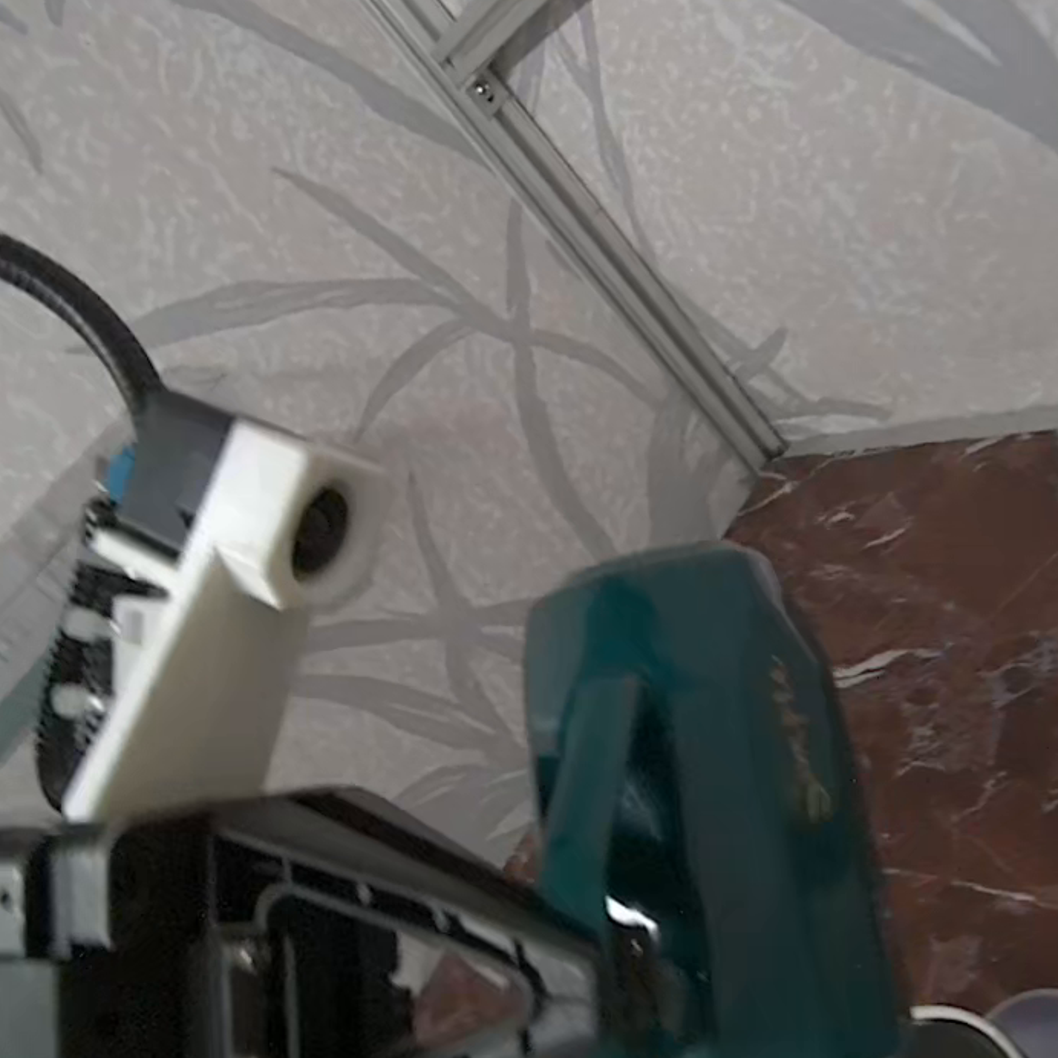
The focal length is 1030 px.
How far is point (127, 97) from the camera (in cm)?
69.0
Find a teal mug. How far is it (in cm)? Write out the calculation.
Location: (698, 819)
Endpoints: (537, 856), (864, 804)
Size in the image = √((864 - 537)² + (856 - 804)²) = 331 px
Physical size ≈ 6.2 cm
Depth = focal length × physical size / size in the image = 1030 × 6.2 / 331 = 19.3 cm
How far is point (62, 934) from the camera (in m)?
0.179
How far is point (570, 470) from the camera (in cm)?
86.3
